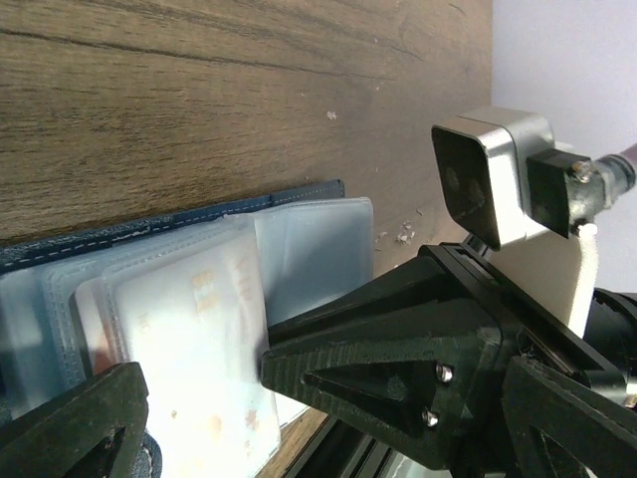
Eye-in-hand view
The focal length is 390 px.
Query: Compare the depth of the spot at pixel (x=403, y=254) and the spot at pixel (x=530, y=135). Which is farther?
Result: The spot at pixel (x=403, y=254).
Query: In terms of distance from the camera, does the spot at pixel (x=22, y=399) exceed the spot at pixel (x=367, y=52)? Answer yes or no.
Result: No.
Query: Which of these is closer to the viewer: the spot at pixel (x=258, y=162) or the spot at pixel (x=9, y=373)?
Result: The spot at pixel (x=9, y=373).
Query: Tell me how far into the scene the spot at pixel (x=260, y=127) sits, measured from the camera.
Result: 15.2 cm.
